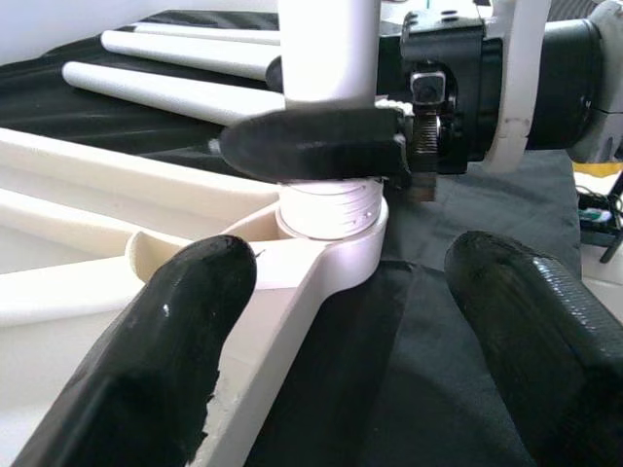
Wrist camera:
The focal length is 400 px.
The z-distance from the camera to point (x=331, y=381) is 168 mm.
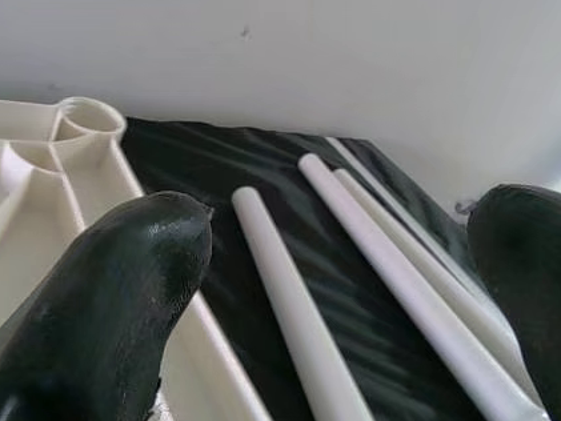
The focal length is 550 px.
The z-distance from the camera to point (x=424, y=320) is 516 mm.
